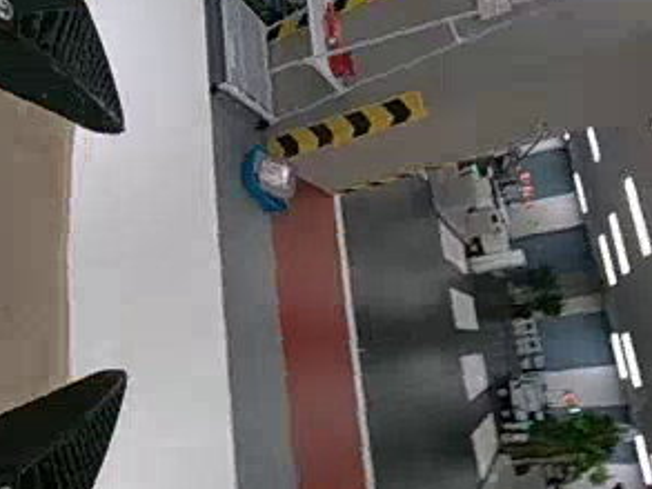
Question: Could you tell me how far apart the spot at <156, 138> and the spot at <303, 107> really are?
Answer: 192 centimeters

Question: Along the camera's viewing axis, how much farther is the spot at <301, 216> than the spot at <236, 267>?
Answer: 69 centimeters

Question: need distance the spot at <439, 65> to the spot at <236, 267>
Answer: 123 centimeters

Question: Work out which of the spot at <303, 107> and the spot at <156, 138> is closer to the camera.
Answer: the spot at <156, 138>

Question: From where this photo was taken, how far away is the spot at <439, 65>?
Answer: 208 centimeters

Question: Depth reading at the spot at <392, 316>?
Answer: 398 centimeters

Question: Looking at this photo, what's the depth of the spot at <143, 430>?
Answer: 40 centimeters

